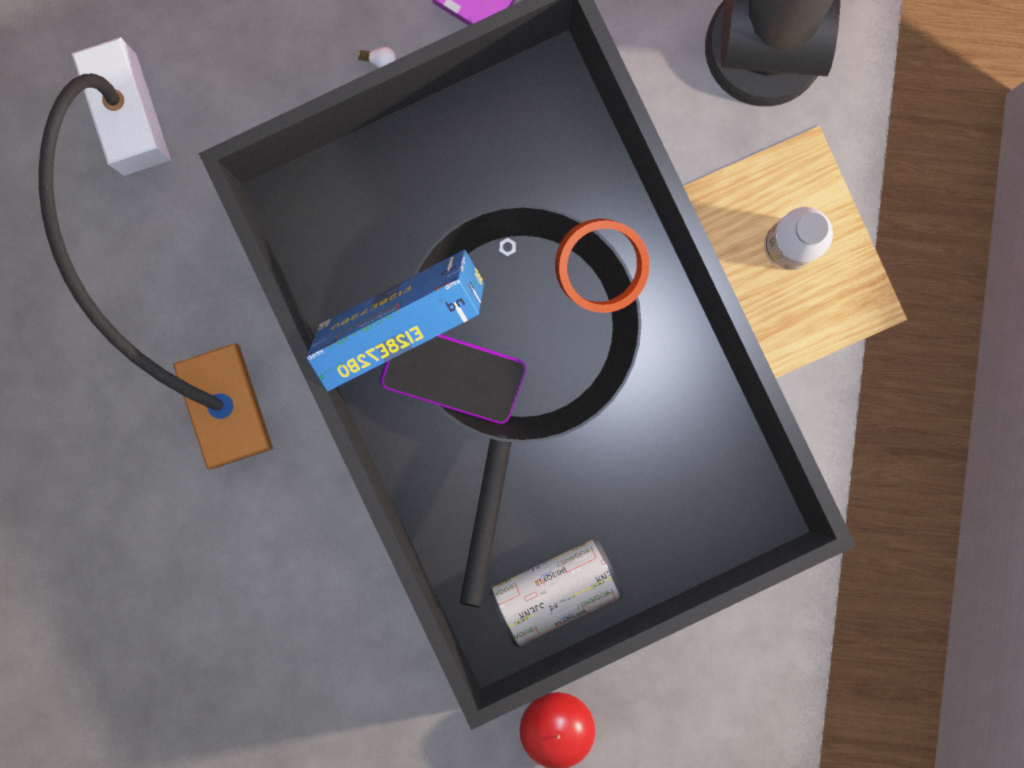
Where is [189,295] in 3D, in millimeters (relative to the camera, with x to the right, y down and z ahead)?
(-332, -91, 2001)

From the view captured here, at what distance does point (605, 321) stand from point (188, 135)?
18.55 inches

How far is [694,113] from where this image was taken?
6.586 ft

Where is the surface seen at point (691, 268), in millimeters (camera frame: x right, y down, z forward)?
(179, -115, 1937)

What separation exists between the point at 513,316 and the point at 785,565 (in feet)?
1.277

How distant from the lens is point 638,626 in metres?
1.878

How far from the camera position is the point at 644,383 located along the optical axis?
199.5 centimetres

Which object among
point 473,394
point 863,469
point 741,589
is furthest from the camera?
point 863,469

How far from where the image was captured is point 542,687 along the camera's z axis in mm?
1818

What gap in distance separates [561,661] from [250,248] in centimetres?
49.8

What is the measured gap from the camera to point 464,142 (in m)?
2.003

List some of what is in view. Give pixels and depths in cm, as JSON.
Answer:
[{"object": "box", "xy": [396, 320], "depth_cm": 179.8}, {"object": "bottle", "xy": [798, 238], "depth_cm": 185.6}]

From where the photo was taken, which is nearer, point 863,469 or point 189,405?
point 189,405

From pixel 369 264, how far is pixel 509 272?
144 mm

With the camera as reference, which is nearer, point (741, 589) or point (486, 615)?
point (741, 589)

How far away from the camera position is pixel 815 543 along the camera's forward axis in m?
1.867

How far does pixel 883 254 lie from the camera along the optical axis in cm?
279.1

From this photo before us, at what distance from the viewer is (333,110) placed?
1.858m
